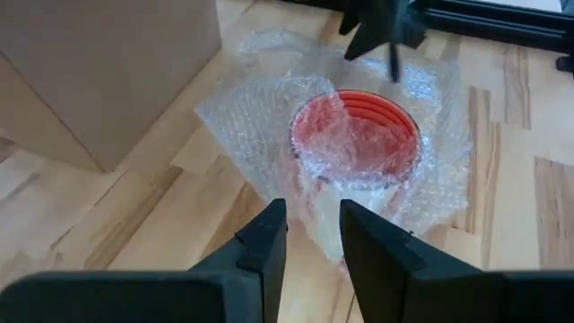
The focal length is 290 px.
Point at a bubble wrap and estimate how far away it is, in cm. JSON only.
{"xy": [291, 71], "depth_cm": 39.9}
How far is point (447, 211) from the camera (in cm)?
27.1
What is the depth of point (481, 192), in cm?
28.2
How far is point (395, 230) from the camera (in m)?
0.079
